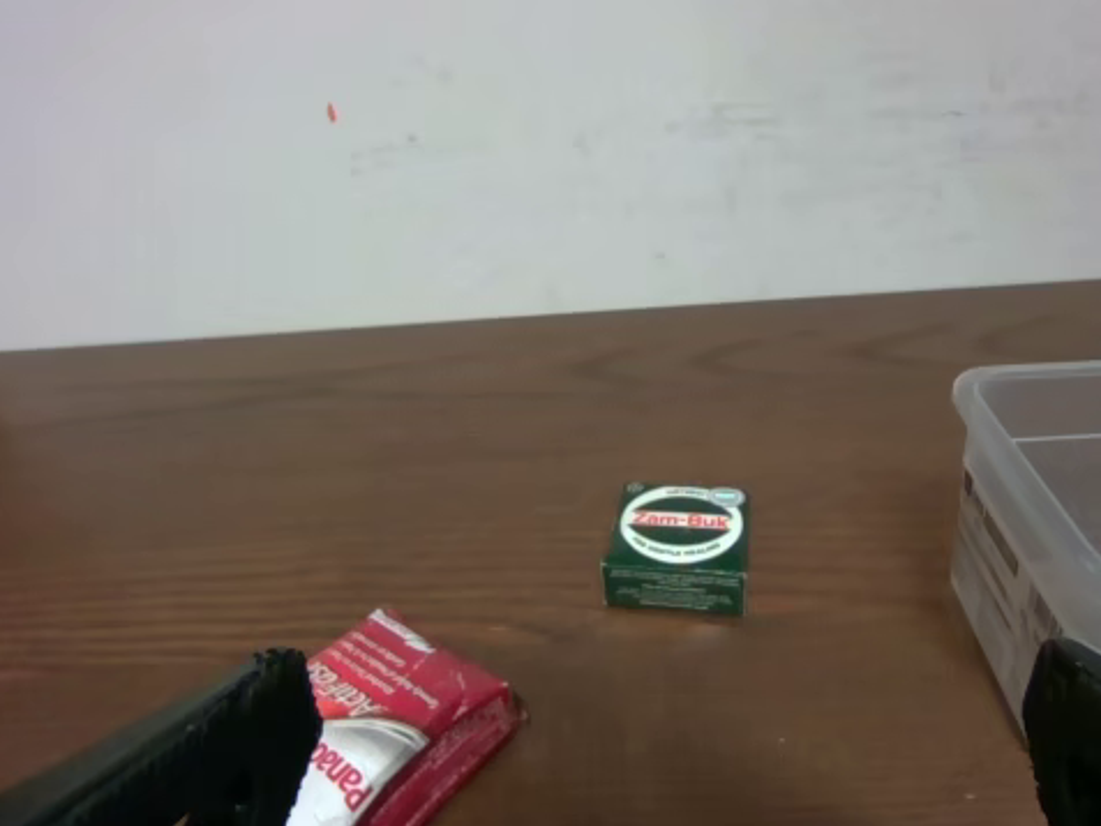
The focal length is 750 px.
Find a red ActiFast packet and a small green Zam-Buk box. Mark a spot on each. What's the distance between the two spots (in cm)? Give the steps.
Red ActiFast packet: pixel (418, 711), depth ≈ 24.9 cm
Small green Zam-Buk box: pixel (675, 566), depth ≈ 32.0 cm
Offset across the image ≈ 9.4 cm
Depth offset = 32.0 - 24.9 = 7.1 cm
Distance = sqrt(offset across the image^2 + depth offset^2) = sqrt(9.4^2 + 7.1^2) = 11.8 cm
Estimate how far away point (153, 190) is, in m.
0.552
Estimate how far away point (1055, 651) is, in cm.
8.9
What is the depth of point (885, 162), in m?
0.564
